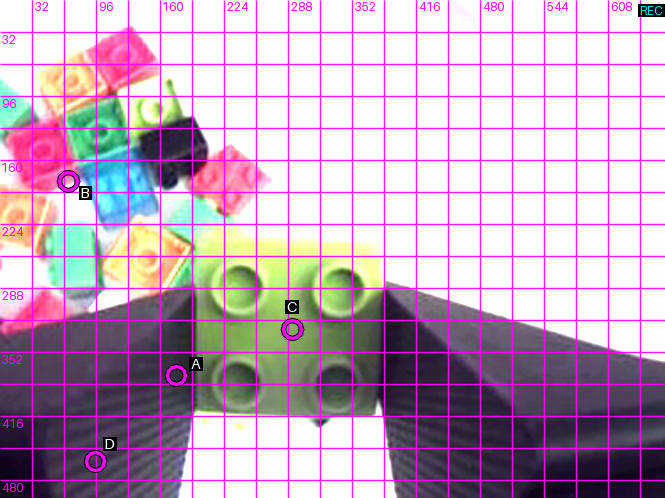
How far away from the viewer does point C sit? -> Roughly 105mm.
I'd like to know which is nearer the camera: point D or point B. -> Point D.
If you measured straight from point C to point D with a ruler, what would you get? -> Roughly 53mm.
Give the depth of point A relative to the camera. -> Roughly 90mm.
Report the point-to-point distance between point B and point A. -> Roughly 247mm.
